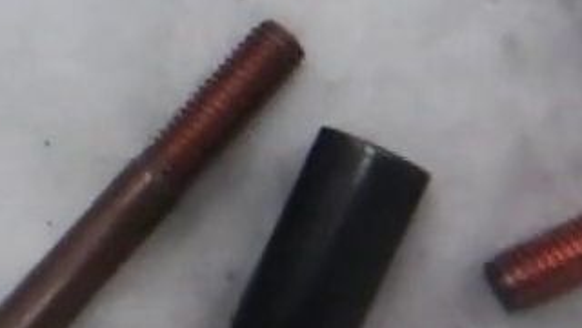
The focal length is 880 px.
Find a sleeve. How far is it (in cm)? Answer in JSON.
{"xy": [331, 254], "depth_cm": 12.6}
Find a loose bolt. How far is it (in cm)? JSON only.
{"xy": [104, 225], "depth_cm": 13.2}
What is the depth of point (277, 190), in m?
0.140
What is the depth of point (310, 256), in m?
0.127
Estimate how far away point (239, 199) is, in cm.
14.0
